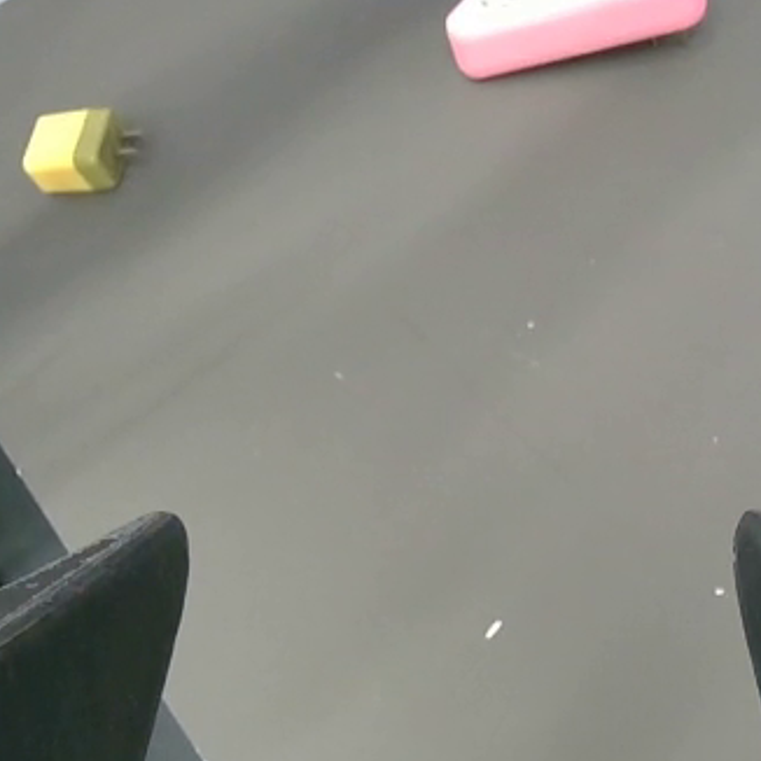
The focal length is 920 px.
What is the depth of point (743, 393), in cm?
39.7
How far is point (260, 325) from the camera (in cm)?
45.0
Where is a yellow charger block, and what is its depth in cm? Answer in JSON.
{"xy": [75, 148], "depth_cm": 48.9}
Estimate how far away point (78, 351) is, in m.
0.458
